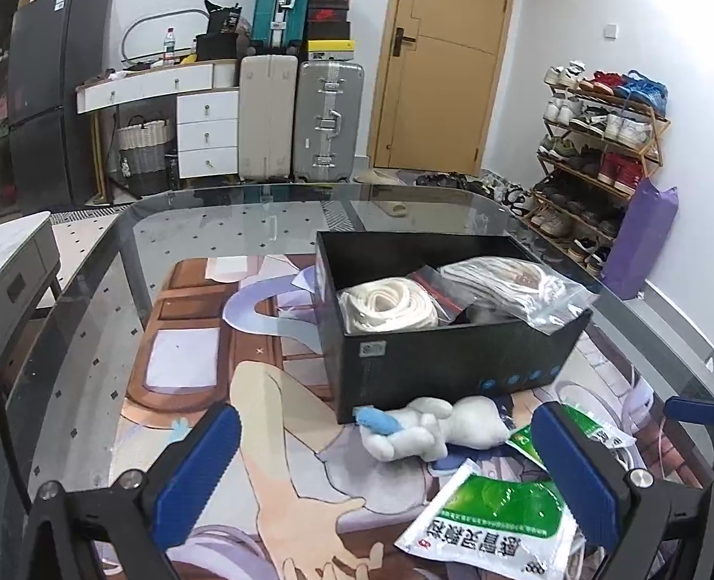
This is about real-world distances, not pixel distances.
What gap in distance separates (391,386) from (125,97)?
2.041m

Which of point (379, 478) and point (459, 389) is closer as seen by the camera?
point (379, 478)

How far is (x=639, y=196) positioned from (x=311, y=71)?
165.5 centimetres

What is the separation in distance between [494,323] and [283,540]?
161 mm

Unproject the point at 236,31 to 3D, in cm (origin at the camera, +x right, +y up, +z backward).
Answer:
(-67.9, 139.0, -139.6)

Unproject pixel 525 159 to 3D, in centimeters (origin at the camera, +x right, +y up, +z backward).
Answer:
(113.3, 90.9, -205.3)

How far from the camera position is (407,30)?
183.0 cm

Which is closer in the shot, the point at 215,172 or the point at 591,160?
the point at 591,160

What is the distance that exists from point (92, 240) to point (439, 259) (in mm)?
1653

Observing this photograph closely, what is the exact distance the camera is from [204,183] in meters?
1.798

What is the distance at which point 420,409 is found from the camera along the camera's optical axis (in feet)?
0.602

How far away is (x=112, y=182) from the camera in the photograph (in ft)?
5.809

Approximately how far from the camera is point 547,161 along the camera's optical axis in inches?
61.96

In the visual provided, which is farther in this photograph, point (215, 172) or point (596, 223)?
point (215, 172)

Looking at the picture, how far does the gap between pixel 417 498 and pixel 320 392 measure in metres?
0.093

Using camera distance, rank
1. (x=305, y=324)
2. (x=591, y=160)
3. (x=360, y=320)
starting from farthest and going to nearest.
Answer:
(x=591, y=160)
(x=305, y=324)
(x=360, y=320)

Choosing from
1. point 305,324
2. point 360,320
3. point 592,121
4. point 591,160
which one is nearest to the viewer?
point 360,320

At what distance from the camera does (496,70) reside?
2067mm

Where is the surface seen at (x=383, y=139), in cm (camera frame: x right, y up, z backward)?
(17.3, 107.9, -230.1)

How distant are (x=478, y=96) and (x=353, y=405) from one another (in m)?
2.669

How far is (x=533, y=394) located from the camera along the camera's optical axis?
23.2 centimetres

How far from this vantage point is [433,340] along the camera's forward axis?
173mm

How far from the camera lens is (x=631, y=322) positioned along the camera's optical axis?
35.8 cm
